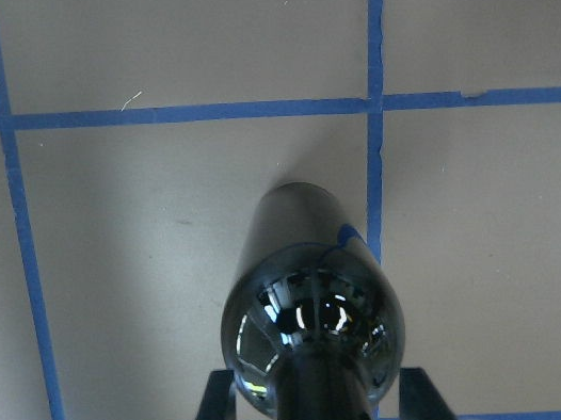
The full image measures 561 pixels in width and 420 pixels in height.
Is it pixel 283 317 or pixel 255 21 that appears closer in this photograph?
pixel 283 317

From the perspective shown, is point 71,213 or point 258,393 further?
point 71,213

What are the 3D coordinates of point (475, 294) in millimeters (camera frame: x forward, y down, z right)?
(348, 60, 138)

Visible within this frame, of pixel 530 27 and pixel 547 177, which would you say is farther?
pixel 547 177

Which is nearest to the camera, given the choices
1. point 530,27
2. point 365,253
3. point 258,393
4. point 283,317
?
point 258,393

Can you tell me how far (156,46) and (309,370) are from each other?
0.238 meters

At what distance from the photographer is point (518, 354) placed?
0.359 meters

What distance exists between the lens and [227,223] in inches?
13.31

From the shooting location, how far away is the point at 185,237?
0.341m

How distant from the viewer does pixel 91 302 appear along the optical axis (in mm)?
355

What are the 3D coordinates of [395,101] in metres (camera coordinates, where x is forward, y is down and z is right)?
(0.316, -0.069, 0.074)

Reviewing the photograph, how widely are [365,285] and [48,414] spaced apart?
0.317 metres

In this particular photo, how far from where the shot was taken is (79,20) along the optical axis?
0.307 metres

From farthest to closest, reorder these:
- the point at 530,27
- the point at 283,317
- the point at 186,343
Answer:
the point at 186,343
the point at 530,27
the point at 283,317

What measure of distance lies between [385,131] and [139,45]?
0.544ft

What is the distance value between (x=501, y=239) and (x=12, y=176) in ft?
1.100

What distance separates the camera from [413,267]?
13.53 inches

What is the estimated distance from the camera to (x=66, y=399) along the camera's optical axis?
1.230 feet

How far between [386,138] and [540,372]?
0.696 ft

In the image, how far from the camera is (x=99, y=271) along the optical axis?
1.143 feet

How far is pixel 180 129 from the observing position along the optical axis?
1.059ft

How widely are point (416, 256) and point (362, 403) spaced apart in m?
0.218

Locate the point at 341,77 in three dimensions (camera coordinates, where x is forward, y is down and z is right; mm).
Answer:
(313, -84, 39)
